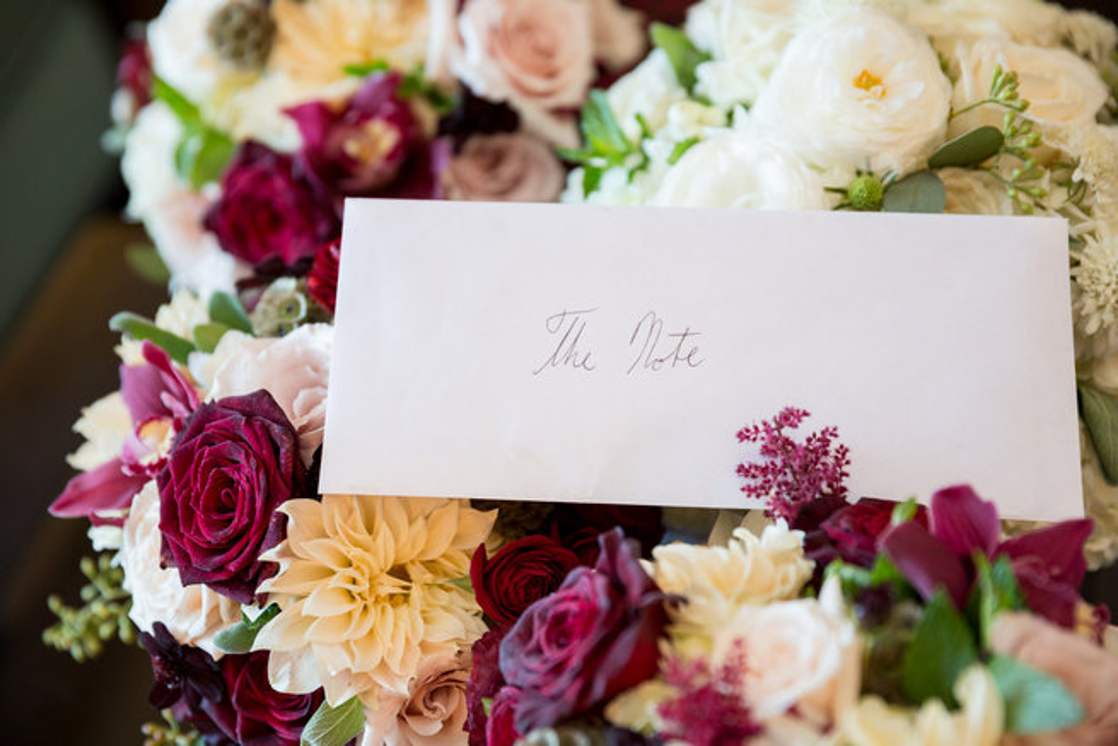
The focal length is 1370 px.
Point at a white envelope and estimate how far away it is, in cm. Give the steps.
Position in the image: (698, 354)
Edges: (335, 349), (1072, 354)
Size in the image = √((1072 − 335)² + (354 − 349)²) = 737 px
Real size ≈ 24.7 cm
Distance from the camera = focal length × real size / size in the image = 1370 × 24.7 / 737 = 45.9 cm
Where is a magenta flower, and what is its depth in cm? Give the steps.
Position in the image: (982, 535)
Edges: (885, 533), (1084, 572)
Size in the image = √((1084 − 885)² + (572 − 533)²) = 203 px
Real size ≈ 5.8 cm
Distance from the camera = focal length × real size / size in the image = 1370 × 5.8 / 203 = 39.1 cm
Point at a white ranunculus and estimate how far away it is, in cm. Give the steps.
Position in the image: (857, 94)
Edges: (762, 91), (949, 99)
Size in the image = √((949 − 762)² + (99 − 91)²) = 187 px
Real size ≈ 6.6 cm
Distance from the camera = focal length × real size / size in the image = 1370 × 6.6 / 187 = 48.4 cm
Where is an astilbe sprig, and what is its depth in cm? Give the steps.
Position in the image: (792, 463)
Edges: (738, 465), (849, 473)
Size in the image = √((849 − 738)² + (473 − 465)²) = 111 px
Real size ≈ 3.6 cm
Distance from the camera = focal length × real size / size in the image = 1370 × 3.6 / 111 = 44.4 cm
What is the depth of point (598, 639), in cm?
38.6
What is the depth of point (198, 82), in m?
0.657
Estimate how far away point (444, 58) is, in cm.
62.3
